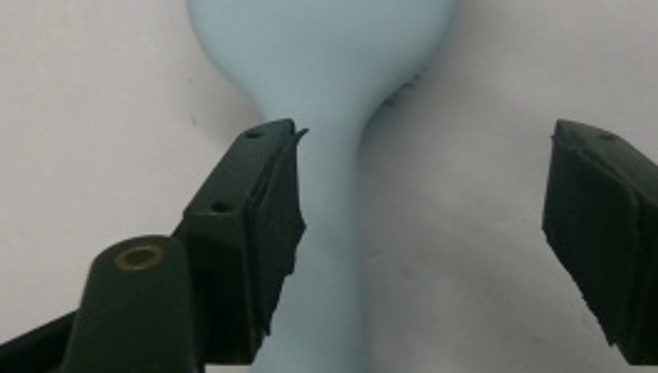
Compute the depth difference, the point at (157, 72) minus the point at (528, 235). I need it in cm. 3.3
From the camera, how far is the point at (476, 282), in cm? 14.1
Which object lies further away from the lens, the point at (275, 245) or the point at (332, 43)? point at (332, 43)
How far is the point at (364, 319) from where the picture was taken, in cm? 13.8
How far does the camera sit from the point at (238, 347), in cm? 7.7
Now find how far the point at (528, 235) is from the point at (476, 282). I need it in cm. 1.9
